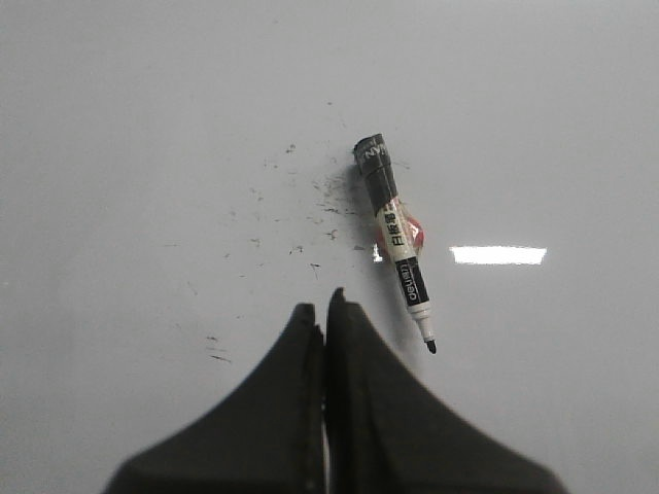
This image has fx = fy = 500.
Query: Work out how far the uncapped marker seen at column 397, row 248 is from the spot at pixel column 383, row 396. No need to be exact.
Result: A straight line from the uncapped marker seen at column 397, row 248 to the spot at pixel column 383, row 396 would be 0.23 m long.
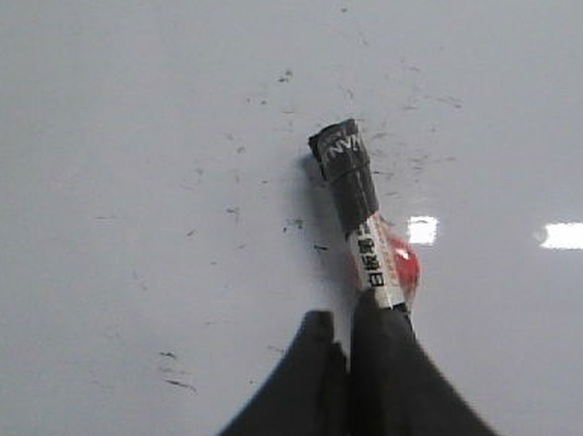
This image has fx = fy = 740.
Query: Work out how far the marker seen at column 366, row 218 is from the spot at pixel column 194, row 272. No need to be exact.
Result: A straight line from the marker seen at column 366, row 218 to the spot at pixel column 194, row 272 would be 0.09 m long.
